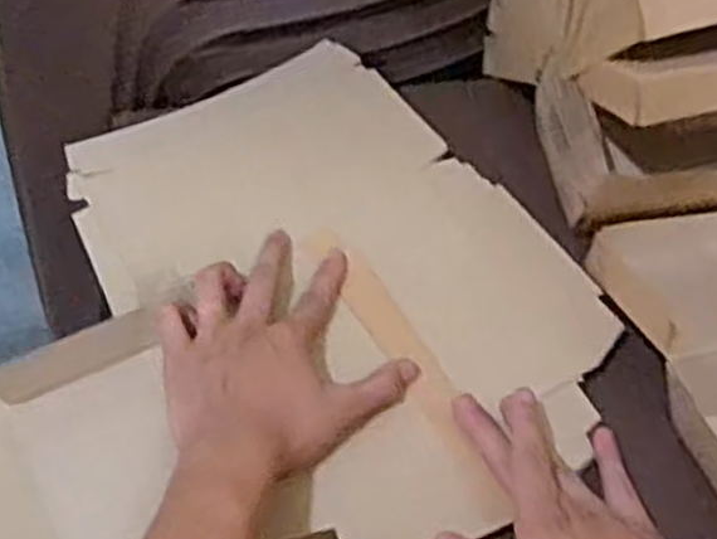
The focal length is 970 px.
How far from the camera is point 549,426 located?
0.587 metres

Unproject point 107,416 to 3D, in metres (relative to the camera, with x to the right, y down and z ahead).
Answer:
(-0.151, 0.088, 0.571)

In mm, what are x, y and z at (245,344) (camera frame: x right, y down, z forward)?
(-67, 45, 576)

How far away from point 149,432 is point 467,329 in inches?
8.42

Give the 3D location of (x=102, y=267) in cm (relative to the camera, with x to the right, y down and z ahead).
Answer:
(-17.1, -0.2, 63.9)

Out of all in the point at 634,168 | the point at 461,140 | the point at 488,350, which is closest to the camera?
the point at 488,350

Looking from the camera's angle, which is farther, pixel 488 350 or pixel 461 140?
pixel 461 140

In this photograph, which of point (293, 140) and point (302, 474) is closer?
point (302, 474)

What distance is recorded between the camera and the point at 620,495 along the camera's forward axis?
552mm

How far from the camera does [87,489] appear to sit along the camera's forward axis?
0.550 meters

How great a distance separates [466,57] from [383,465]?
38.2 centimetres

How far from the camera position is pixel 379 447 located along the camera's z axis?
571mm

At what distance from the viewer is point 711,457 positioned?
0.578 metres

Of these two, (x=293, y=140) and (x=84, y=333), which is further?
(x=293, y=140)

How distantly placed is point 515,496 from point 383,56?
39.7cm

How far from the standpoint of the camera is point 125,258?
0.646 m

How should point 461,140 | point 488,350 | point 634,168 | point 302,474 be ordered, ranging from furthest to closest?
point 461,140, point 634,168, point 488,350, point 302,474

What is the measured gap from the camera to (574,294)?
0.650m

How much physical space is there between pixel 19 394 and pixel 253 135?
0.895 ft

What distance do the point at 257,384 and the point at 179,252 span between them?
0.477 ft

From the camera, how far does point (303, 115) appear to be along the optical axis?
741 millimetres

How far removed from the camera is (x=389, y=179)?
70.2 centimetres

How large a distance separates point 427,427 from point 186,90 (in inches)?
13.62
